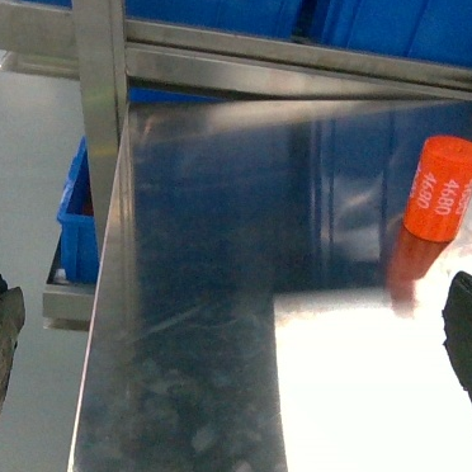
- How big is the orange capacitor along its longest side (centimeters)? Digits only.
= 9.2
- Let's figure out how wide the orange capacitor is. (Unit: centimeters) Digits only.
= 4.6
